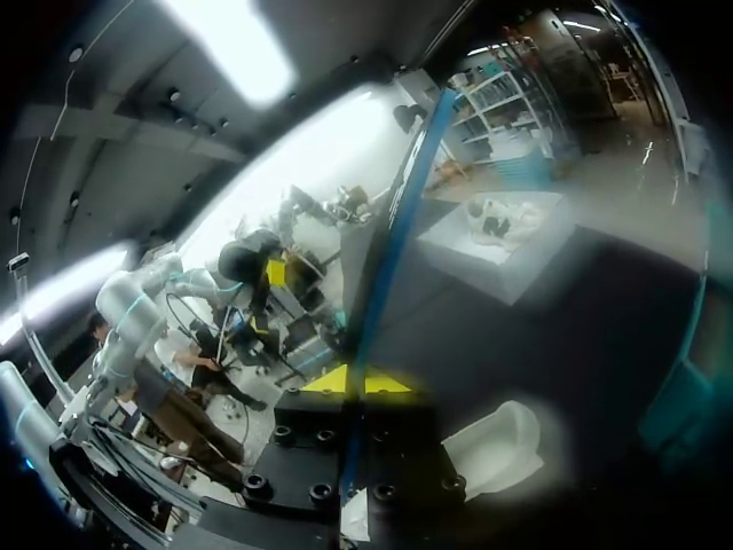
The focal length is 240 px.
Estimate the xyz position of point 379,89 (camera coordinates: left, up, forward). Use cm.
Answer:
(-42.4, 382.8, 383.2)

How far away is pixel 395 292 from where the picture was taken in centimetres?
76.2

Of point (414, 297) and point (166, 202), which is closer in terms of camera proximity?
point (414, 297)

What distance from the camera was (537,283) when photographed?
392 mm

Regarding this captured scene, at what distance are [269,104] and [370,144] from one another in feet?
6.89

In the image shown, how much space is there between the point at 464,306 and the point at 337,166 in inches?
170.44

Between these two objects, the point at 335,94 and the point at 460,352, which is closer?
the point at 460,352

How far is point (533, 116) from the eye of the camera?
1.97 m

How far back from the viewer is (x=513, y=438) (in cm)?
17.0

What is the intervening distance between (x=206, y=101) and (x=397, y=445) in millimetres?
3911

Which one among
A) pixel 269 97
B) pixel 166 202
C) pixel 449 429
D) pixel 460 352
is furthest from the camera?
pixel 166 202

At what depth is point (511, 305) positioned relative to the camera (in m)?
0.41

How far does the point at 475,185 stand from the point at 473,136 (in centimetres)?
122.8

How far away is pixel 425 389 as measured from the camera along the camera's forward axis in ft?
1.30

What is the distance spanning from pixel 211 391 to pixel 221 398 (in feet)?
4.40

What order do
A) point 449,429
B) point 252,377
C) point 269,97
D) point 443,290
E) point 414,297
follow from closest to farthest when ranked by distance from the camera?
1. point 449,429
2. point 443,290
3. point 414,297
4. point 252,377
5. point 269,97

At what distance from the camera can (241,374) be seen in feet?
10.33

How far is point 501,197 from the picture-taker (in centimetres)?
55.8

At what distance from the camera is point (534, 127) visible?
2.10m

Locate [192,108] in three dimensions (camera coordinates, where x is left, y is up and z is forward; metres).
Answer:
(2.253, 2.300, 2.077)

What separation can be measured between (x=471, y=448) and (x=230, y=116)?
14.745 feet

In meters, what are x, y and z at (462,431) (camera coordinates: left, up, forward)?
(-0.116, -0.173, 0.214)

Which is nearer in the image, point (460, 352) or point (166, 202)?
point (460, 352)
